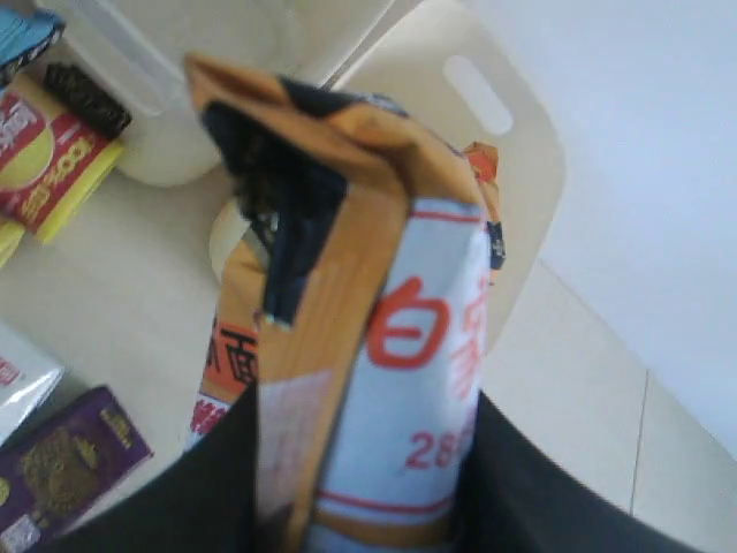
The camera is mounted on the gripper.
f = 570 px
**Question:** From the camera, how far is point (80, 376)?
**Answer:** 34.4 cm

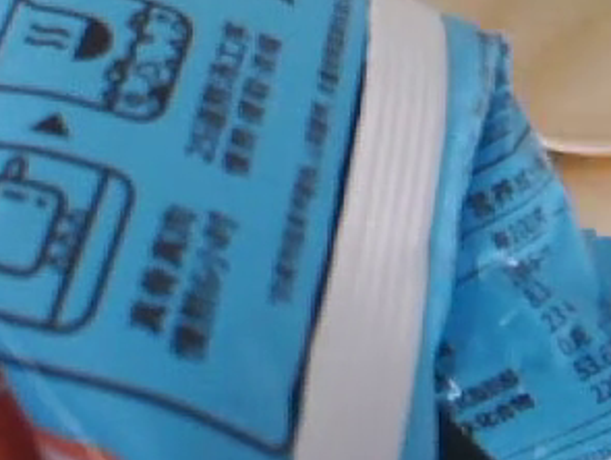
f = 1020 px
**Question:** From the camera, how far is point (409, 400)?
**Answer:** 8.0 cm

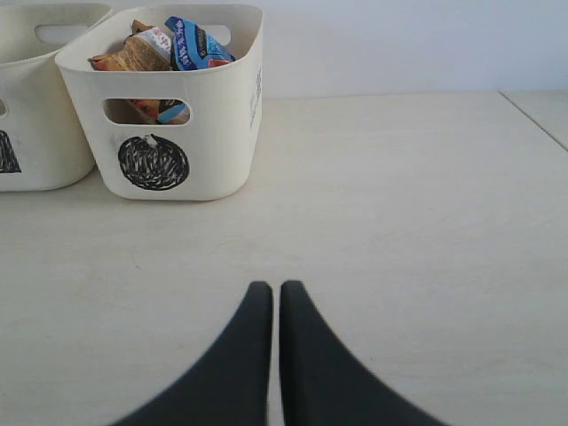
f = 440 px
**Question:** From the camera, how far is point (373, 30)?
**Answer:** 61.6 cm

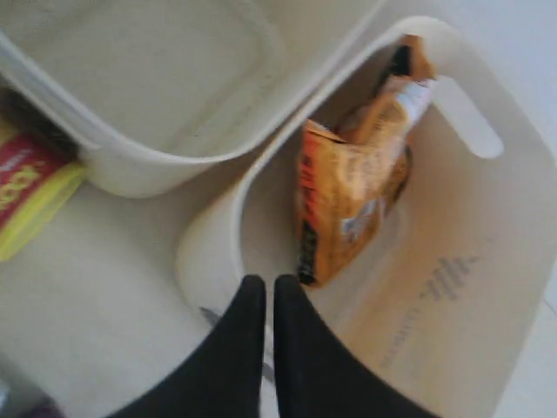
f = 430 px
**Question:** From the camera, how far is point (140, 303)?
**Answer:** 29.8 cm

